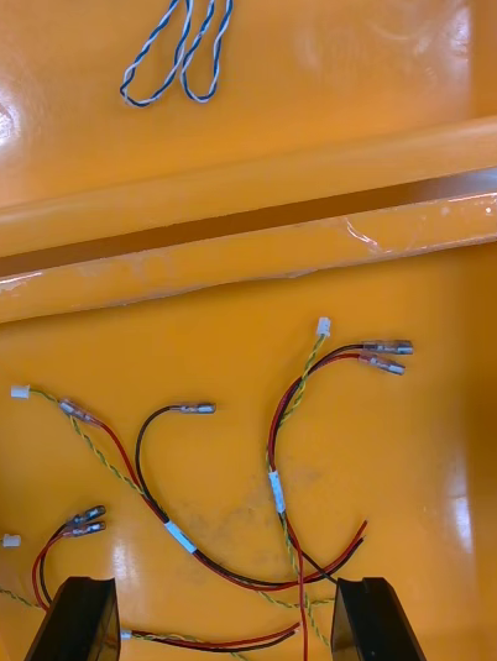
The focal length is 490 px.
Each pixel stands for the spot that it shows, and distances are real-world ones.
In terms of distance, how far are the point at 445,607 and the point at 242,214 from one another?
9.94 inches

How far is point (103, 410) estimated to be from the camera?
238 millimetres

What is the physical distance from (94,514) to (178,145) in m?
0.187

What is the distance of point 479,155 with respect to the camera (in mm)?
154

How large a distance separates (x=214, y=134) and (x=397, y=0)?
8.8cm

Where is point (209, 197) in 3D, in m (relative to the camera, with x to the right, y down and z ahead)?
(-0.012, -0.042, 0.155)

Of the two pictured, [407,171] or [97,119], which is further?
[97,119]

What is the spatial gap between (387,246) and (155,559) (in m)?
0.205

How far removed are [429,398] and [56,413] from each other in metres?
0.184

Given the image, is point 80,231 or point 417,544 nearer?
point 80,231

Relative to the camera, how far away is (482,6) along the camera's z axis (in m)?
0.202

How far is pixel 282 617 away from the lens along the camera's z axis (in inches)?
10.61

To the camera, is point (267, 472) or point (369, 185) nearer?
point (369, 185)

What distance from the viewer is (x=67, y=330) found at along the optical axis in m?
0.228

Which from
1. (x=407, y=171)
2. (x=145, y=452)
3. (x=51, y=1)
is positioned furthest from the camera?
(x=145, y=452)

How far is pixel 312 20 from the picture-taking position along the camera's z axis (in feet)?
0.658

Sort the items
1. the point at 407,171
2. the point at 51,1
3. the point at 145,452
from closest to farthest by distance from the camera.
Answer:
the point at 407,171
the point at 51,1
the point at 145,452

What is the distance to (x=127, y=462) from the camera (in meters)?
0.244

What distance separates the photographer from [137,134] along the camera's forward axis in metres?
0.209

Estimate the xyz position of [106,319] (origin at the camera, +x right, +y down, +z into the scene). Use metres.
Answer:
(-0.067, -0.005, 0.227)

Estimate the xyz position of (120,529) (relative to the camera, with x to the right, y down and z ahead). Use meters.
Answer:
(-0.069, 0.107, 0.254)

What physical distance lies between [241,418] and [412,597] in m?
0.146

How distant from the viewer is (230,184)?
0.154m
